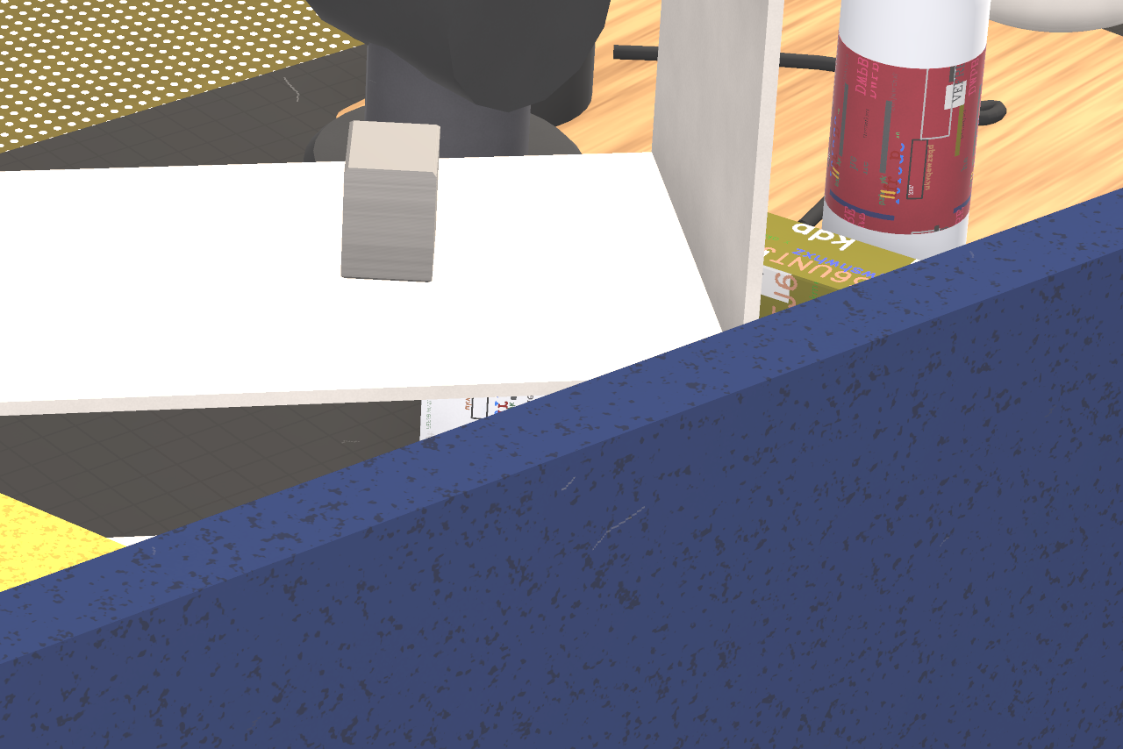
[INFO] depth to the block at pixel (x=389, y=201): 1.69 m.
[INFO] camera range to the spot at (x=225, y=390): 1.64 m.
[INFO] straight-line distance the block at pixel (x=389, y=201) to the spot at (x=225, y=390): 0.10 m.
